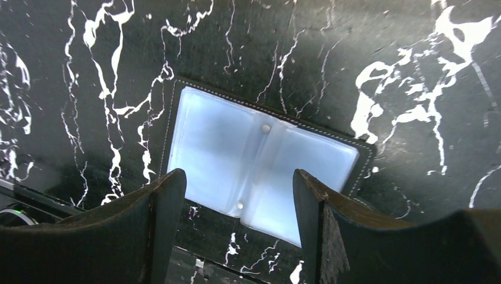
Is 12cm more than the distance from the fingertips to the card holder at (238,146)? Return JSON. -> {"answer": true}
